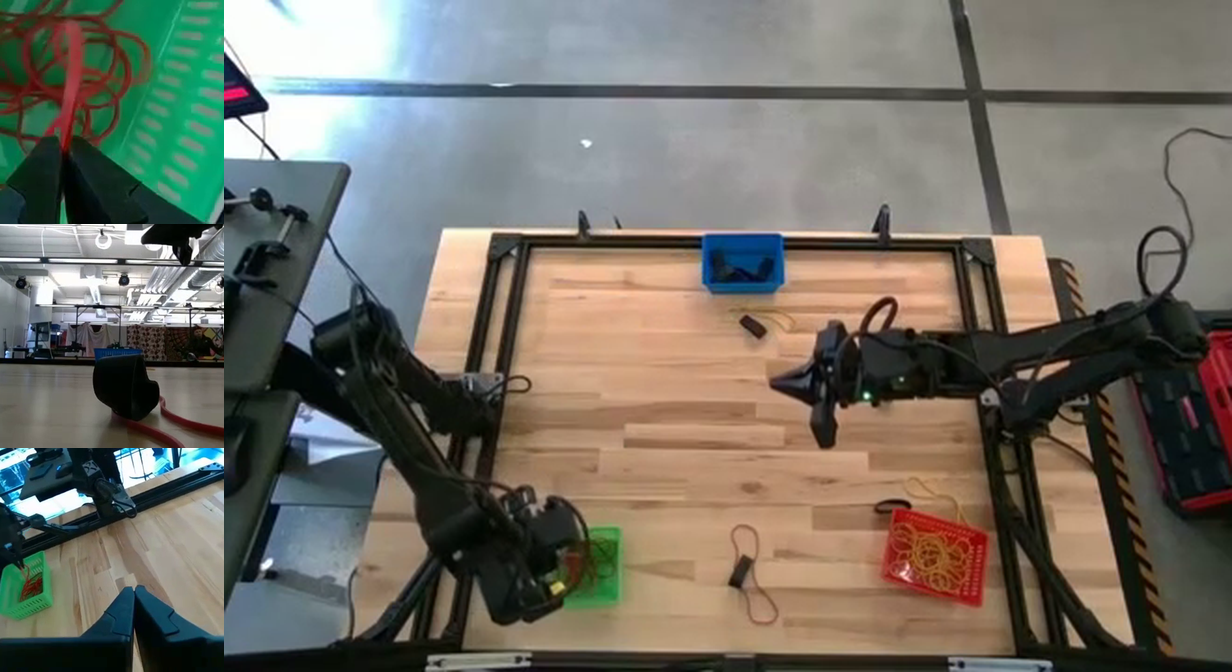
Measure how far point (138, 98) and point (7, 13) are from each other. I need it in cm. 7.2 centimeters
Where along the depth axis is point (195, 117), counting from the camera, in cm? 16.0 centimeters
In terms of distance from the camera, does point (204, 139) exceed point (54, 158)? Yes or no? Yes
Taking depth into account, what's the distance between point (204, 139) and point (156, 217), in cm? 9.2 centimeters
